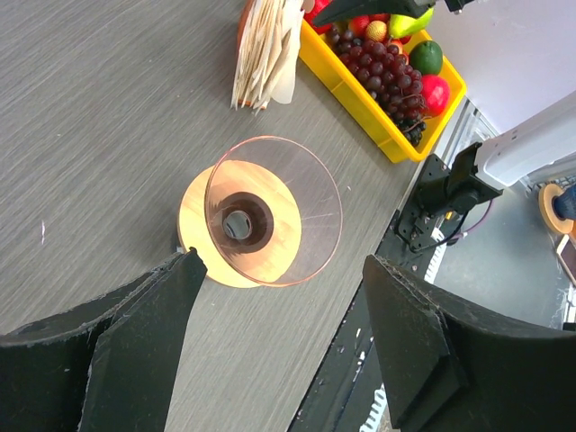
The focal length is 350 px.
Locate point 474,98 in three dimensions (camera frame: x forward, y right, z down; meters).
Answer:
(0.788, 0.418, -0.268)

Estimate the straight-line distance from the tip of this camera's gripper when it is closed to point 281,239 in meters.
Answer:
0.193

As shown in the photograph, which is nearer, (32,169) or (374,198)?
(32,169)

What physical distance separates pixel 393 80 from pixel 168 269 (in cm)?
53.1

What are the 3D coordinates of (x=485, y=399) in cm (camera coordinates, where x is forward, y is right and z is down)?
(6.5, 3.6, 3.4)

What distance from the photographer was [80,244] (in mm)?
388

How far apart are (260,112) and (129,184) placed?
0.219 meters

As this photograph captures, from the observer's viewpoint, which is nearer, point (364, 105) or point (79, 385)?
point (79, 385)

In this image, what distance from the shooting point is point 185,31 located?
502mm

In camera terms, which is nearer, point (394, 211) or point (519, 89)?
point (394, 211)

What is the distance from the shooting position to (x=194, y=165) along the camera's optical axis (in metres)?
0.468

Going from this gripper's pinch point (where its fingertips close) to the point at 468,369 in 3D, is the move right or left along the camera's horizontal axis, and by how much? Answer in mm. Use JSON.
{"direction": "right", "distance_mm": 38}

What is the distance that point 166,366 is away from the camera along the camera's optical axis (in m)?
0.112

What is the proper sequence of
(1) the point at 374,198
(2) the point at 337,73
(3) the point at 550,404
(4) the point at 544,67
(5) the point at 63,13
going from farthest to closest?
(4) the point at 544,67, (1) the point at 374,198, (2) the point at 337,73, (5) the point at 63,13, (3) the point at 550,404

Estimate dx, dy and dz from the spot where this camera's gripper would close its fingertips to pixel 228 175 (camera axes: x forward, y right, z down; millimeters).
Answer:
(169, -51, -56)

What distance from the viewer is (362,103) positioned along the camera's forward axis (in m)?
0.571

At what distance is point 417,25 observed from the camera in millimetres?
573

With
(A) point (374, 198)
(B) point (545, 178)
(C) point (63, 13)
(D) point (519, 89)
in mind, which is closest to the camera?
(C) point (63, 13)

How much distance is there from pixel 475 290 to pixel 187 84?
61.9 cm

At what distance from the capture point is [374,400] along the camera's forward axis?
0.516m

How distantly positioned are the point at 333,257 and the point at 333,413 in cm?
21.6

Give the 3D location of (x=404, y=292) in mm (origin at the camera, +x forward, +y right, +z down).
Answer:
(101, 33, 21)

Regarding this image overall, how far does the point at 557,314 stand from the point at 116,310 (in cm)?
95.8

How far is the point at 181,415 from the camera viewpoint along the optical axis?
39.7cm

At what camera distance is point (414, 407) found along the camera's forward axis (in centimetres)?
9.5

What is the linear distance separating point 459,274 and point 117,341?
683 millimetres

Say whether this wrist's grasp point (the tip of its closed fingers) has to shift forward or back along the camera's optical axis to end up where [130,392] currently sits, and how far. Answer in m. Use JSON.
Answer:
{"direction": "back", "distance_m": 0.064}
